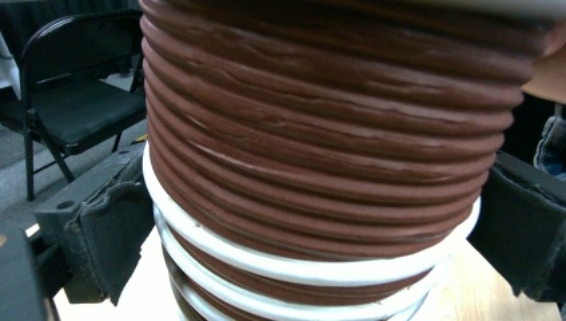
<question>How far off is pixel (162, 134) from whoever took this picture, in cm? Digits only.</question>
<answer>5.6</answer>
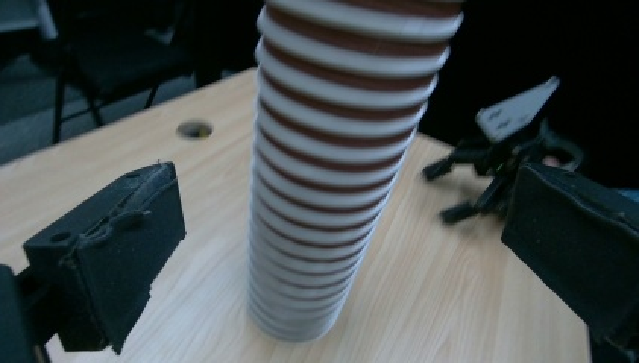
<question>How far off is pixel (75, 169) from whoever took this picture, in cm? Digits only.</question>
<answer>37.0</answer>
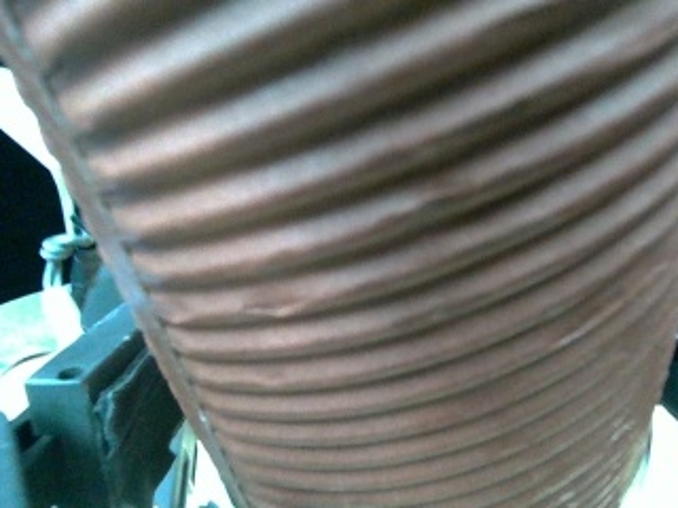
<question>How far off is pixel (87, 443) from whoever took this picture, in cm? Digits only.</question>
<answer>6.0</answer>
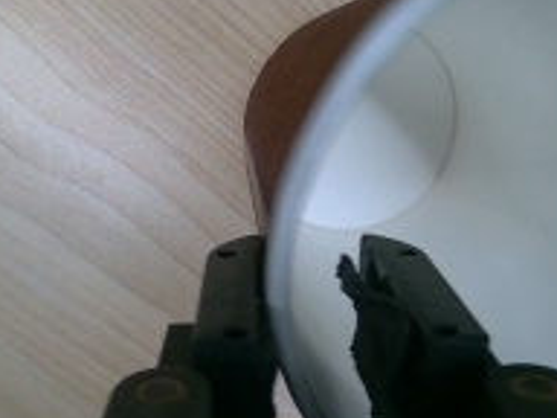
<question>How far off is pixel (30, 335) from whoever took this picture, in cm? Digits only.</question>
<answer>20.6</answer>
